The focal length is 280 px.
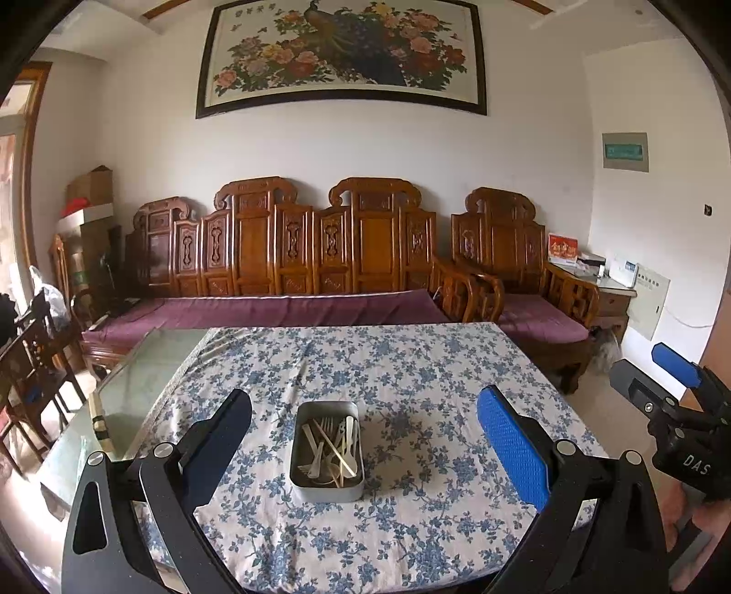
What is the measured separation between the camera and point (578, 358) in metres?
1.18

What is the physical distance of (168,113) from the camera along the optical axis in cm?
117.5

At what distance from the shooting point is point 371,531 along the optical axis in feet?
1.13

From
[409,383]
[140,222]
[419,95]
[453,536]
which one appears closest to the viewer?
[453,536]

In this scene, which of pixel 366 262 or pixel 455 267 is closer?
pixel 455 267

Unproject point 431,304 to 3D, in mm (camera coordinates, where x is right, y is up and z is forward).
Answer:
(344, 36, 1432)

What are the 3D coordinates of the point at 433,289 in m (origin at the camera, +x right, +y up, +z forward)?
(0.389, 0.125, 1.560)

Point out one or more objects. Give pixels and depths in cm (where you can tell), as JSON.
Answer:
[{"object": "table", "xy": [411, 366], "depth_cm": 76.9}, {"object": "small stick", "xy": [98, 423]}, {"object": "carved wooden sofa", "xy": [320, 256], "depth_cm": 154.9}, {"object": "grey metal tin", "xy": [328, 453], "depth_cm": 47.4}]

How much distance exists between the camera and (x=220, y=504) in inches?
13.97

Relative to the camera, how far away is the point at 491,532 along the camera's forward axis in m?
0.32

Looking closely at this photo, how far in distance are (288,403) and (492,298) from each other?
98.8 cm

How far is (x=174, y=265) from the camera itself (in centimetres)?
149.5

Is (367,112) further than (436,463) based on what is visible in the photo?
Yes

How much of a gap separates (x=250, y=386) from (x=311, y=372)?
0.17m

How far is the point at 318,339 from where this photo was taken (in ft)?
2.95

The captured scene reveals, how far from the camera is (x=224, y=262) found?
151.6 centimetres

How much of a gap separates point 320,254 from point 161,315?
0.98m

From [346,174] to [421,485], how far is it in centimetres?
153.8
